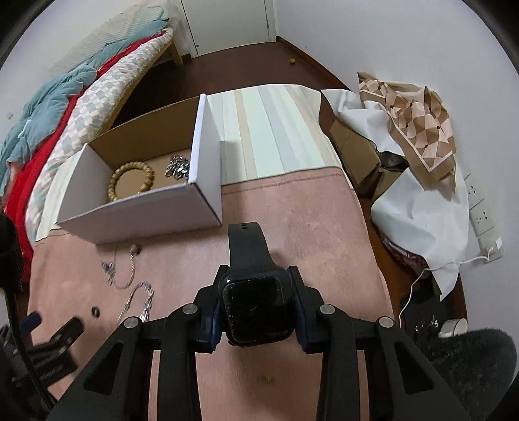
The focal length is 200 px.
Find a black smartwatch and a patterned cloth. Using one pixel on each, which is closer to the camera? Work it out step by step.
Black smartwatch: at (255, 288), depth ≈ 8.4 cm
Patterned cloth: at (409, 119), depth ≈ 42.2 cm
Compare the depths: 8.4 < 42.2
Closer to the camera: black smartwatch
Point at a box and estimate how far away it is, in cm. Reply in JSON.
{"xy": [174, 206], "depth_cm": 14.0}
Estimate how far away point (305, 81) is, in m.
1.031
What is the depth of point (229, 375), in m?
0.125
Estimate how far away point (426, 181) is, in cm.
40.2
